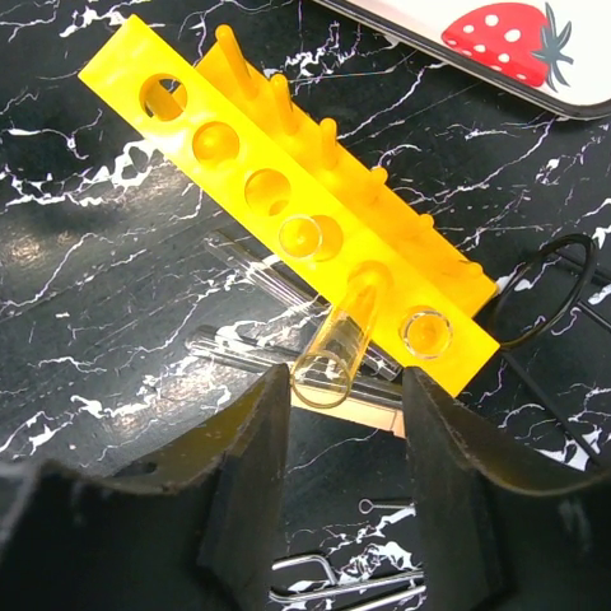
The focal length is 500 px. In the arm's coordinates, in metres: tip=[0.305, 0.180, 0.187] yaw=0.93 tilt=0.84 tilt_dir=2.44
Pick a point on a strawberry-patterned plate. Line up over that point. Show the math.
Strawberry-patterned plate: at (573, 56)
Going straight down, the gripper lands at: (333, 333)
Error right in the picture ≈ 0.156 m
Error up in the picture ≈ 0.176 m
Picture right, in the arm's axes = (cos(yaw), sin(yaw)) = (cos(0.93), sin(0.93)) = (0.598, 0.802)
Picture up, in the arm's axes = (-sin(yaw), cos(yaw)) = (-0.802, 0.598)
Move = error right × picture right + error up × picture up = 0.156 × (0.598, 0.802) + 0.176 × (-0.802, 0.598) = (-0.048, 0.230) m
Target = tip + move = (0.305, 0.180) + (-0.048, 0.230) = (0.257, 0.410) m
Distance to move = √((-0.048)² + 0.230²) = 0.235 m
Lined up already (within 0.02 m)? 0.235 ≥ 0.02, so no
